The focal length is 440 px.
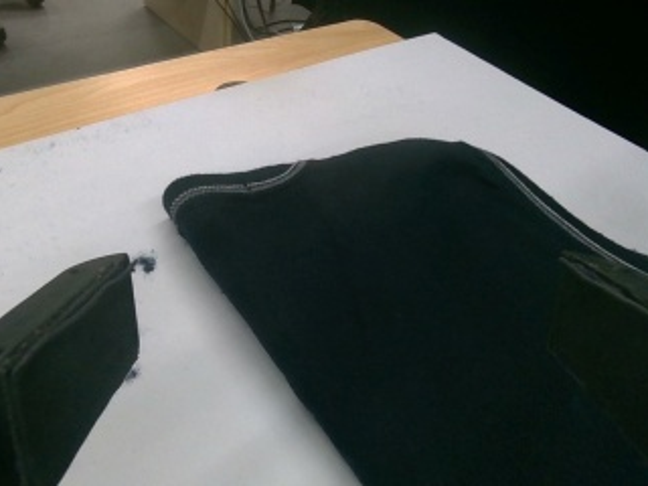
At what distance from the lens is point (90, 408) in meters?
0.072

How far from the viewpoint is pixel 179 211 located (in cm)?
22.6

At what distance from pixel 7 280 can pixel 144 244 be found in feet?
0.222

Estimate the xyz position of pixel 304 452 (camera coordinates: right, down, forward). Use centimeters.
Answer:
(-0.8, 8.6, 18.0)

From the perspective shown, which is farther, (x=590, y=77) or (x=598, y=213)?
(x=590, y=77)

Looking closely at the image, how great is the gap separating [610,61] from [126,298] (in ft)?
3.346

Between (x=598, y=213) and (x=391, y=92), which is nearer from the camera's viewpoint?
(x=598, y=213)

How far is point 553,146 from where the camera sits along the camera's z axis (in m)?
0.380

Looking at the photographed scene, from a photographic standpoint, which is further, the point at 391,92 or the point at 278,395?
the point at 391,92

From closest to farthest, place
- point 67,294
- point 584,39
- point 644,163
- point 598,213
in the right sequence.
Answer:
point 67,294
point 598,213
point 644,163
point 584,39

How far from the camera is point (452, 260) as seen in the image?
0.251 meters

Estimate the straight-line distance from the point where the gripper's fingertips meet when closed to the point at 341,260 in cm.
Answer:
11.8

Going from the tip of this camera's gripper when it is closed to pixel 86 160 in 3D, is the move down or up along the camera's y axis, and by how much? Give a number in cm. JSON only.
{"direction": "up", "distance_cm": 6.0}

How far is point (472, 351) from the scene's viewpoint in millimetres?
218

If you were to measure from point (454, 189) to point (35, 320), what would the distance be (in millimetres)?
254

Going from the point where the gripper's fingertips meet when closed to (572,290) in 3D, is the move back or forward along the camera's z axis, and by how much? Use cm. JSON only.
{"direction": "back", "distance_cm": 2.7}

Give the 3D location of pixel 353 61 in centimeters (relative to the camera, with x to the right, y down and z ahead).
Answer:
(2.7, -17.4, 42.4)

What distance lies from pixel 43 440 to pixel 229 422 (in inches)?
5.16

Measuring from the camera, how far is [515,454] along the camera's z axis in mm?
190

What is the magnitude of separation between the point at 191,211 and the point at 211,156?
0.084 m

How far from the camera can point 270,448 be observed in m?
0.179

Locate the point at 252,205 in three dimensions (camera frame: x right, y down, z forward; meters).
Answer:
(-0.040, -0.021, 0.240)

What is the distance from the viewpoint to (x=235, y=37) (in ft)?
5.210

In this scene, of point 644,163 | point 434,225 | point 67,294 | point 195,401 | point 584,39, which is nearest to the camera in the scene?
point 67,294

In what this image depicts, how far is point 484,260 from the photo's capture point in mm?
256

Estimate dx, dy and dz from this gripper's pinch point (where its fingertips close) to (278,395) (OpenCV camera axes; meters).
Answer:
(-0.023, 0.060, 0.080)

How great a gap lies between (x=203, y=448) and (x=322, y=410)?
5.1 cm
